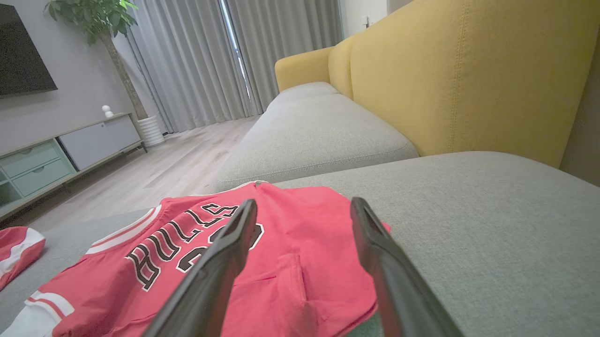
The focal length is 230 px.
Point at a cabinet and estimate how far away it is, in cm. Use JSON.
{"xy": [71, 150], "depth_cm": 186.4}
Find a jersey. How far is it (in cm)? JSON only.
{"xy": [116, 275], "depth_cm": 22.6}
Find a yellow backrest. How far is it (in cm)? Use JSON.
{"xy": [468, 79], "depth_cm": 44.7}
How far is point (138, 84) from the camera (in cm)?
320.8
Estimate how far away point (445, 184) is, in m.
0.32
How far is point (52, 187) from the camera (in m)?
1.70
